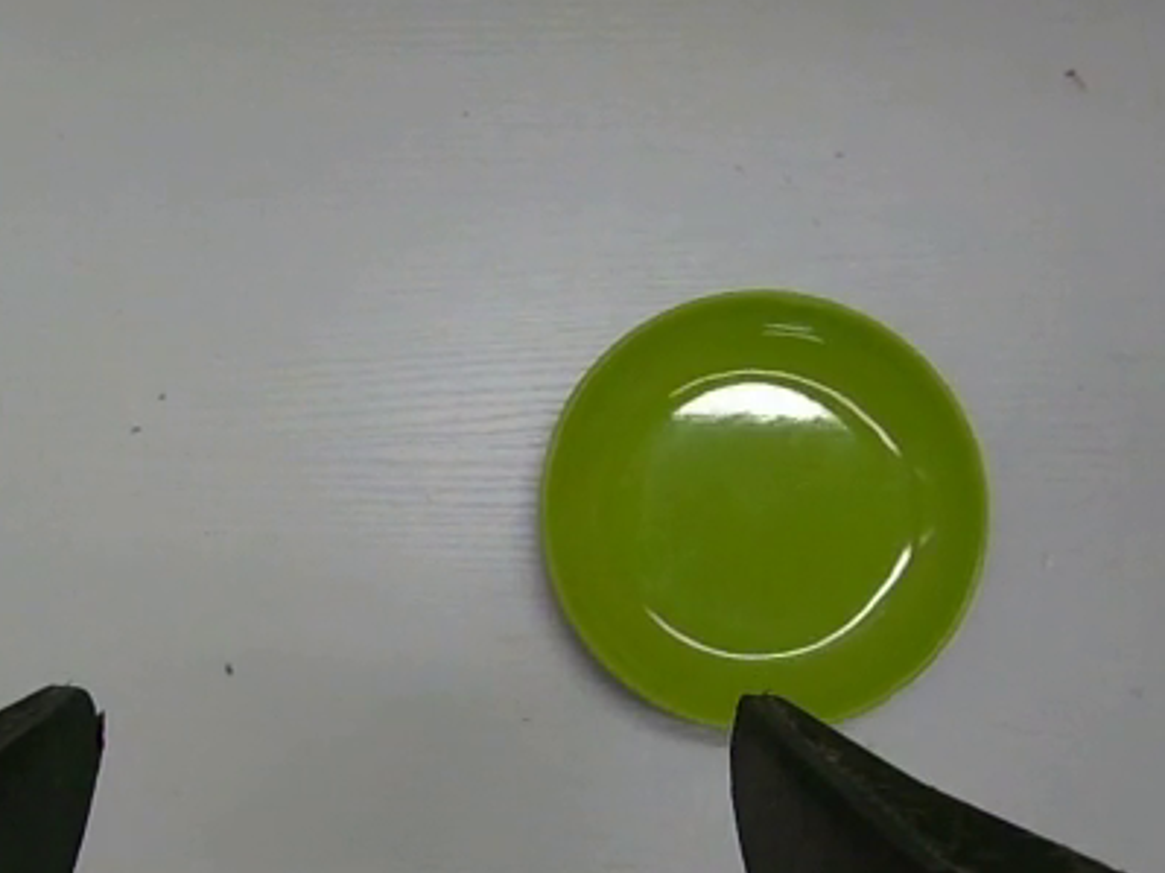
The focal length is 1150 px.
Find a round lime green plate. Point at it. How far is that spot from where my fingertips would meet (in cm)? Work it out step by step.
Where the fingertips would meet: pixel (406, 718), depth: about 14.9 cm
Round lime green plate: pixel (766, 491), depth: about 40.3 cm
Forward = object depth - fingertip depth = 40.3 - 14.9 = 25.4 cm
Right of the fingertips: about 11.7 cm
Down from the fingertips: about -5.1 cm
Straight-line distance = sqrt(forward^2 + right^2 + down^2) = sqrt(25.4^2 + 11.7^2 + (-5.1)^2) = 28.4 cm
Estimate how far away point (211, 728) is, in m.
0.417
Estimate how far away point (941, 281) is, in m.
0.409
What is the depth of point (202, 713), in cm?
41.7
